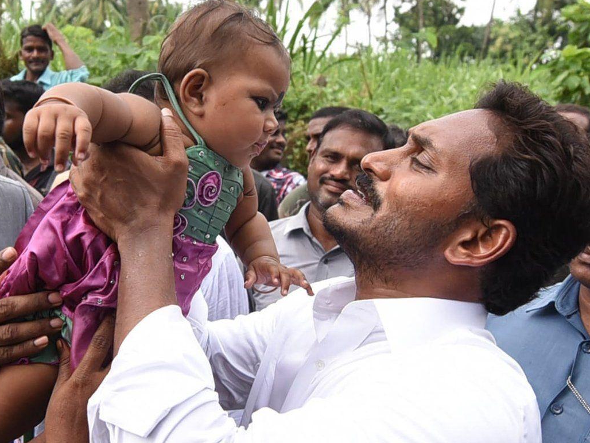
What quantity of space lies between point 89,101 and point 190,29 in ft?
2.44

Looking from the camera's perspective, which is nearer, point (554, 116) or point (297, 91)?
point (554, 116)

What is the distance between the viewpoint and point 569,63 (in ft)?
25.3

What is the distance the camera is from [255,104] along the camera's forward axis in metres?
2.19

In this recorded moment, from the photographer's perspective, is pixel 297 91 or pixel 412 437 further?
pixel 297 91

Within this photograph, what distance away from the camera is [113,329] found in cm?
189

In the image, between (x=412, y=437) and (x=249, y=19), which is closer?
(x=412, y=437)

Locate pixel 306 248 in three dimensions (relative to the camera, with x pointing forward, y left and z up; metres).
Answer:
(4.62, -0.08, -0.19)

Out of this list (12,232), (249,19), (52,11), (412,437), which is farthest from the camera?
(52,11)

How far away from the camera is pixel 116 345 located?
5.60 feet

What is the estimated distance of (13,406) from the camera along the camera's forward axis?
1895 millimetres

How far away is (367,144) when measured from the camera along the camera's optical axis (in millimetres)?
4833

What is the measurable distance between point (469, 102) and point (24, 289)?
980 cm

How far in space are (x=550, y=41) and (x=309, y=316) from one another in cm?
2416

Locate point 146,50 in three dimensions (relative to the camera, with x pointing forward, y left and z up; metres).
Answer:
(8.92, 2.02, 2.32)

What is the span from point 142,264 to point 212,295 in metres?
1.30

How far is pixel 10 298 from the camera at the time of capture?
1903mm

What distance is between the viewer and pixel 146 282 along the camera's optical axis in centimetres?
174

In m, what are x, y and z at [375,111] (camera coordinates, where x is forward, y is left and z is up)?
(10.59, -1.29, 1.77)

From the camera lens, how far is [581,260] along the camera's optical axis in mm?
2526

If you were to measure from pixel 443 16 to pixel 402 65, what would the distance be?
28385 mm

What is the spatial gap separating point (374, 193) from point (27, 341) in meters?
1.13

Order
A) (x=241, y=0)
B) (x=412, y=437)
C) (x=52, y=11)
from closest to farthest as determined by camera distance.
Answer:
(x=412, y=437)
(x=241, y=0)
(x=52, y=11)
